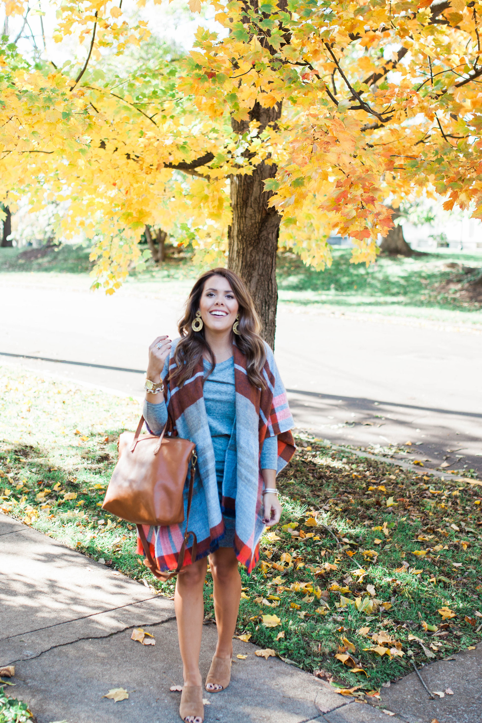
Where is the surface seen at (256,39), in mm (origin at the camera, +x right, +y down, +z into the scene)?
(95, -1963, 4863)

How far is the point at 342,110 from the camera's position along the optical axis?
454cm

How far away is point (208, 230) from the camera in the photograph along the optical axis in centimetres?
749

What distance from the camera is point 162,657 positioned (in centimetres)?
368

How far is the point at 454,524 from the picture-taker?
5.65 metres

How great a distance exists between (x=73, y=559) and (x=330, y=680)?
1.84 m

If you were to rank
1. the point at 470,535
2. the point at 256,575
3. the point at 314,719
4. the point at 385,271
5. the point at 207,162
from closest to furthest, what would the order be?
the point at 314,719
the point at 256,575
the point at 470,535
the point at 207,162
the point at 385,271

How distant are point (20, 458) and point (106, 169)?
8.37ft

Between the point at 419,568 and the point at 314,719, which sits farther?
the point at 419,568

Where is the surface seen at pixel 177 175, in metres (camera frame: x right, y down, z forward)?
(-0.63, -1.84, 7.88)

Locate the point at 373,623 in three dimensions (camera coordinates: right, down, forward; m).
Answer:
(0.68, 1.34, 4.13)

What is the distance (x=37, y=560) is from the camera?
4670 millimetres

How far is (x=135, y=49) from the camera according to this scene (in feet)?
77.0

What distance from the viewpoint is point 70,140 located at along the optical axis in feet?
16.6

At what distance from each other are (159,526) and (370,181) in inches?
92.4

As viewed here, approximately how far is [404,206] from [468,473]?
45.3 feet

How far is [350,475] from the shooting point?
672 cm

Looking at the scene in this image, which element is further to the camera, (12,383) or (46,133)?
(12,383)

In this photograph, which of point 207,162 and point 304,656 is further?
point 207,162

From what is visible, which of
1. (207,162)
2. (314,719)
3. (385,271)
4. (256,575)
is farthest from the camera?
(385,271)

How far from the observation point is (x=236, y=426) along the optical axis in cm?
326

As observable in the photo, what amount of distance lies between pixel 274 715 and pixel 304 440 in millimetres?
4673

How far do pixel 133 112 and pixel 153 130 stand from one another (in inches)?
8.7
